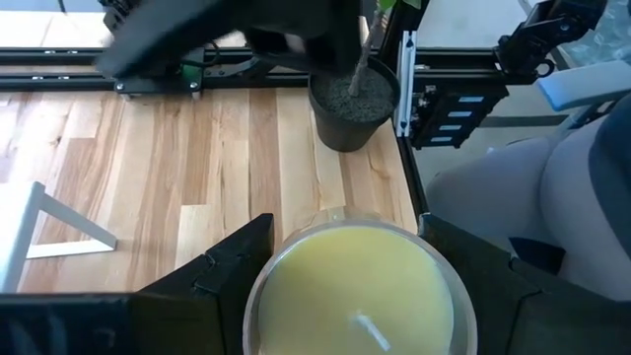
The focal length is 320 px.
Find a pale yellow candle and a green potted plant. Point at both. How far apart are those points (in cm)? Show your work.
Pale yellow candle: pixel (356, 299), depth ≈ 6.8 cm
Green potted plant: pixel (353, 100), depth ≈ 41.9 cm
Gap in the image plane ≈ 13.6 cm
Depth gap = 41.9 − 6.8 = 35.1 cm
Straight-line distance = √(gap in the image plane² + depth gap²) = √(13.6² + 35.1²) = 37.6 cm
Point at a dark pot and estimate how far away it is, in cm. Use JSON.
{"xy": [345, 134], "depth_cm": 43.5}
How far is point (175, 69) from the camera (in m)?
0.498
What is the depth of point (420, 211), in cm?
45.2
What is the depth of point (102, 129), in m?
0.469
